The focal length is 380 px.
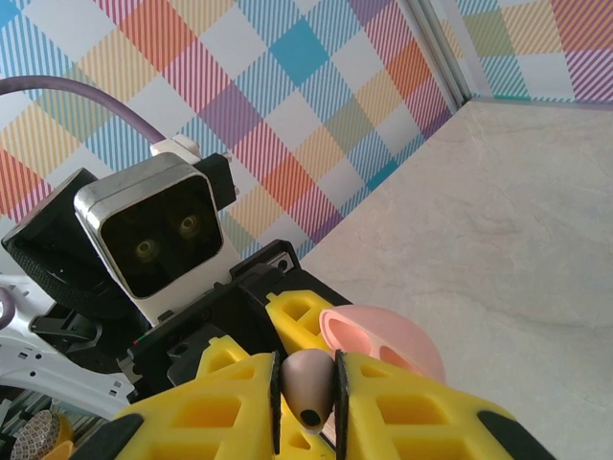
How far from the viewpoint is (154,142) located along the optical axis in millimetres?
182

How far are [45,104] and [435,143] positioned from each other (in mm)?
698

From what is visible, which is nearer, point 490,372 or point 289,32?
point 490,372

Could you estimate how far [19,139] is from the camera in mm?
586

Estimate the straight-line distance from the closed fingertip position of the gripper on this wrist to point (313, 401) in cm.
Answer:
1.4

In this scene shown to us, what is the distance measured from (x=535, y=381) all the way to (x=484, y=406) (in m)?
0.398

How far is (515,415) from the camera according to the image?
1.217 ft

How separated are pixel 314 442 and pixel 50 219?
0.552ft

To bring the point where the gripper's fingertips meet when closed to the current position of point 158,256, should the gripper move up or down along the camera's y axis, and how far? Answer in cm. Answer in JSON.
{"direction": "up", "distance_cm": 2.6}

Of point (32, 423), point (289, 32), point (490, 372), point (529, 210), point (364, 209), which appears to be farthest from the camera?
point (32, 423)

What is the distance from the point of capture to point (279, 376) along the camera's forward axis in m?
0.086

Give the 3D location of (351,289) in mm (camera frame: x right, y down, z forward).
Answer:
(82, 98, 631)

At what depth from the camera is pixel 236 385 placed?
0.072 m

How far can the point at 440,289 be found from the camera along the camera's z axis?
523mm

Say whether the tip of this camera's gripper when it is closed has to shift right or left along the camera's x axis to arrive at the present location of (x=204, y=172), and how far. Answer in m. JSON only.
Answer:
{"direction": "left", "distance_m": 0.040}

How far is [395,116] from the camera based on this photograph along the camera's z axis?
32.21 inches

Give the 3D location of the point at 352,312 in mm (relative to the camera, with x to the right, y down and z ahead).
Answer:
(16, 26, 119)

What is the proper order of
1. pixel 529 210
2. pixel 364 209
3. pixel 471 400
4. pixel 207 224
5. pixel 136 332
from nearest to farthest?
1. pixel 471 400
2. pixel 207 224
3. pixel 136 332
4. pixel 529 210
5. pixel 364 209

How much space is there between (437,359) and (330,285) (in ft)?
1.872

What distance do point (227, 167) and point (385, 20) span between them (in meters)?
0.724

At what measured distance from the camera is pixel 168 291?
0.532 ft

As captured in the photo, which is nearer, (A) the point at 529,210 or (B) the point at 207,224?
(B) the point at 207,224

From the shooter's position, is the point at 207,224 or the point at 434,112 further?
the point at 434,112

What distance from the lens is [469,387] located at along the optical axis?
1.359ft

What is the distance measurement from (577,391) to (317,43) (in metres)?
0.654

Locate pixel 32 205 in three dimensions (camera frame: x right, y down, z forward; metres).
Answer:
(-0.450, -0.043, 0.622)

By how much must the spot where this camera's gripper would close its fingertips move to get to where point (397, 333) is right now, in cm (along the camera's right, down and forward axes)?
(2.6, -0.5, 1.7)
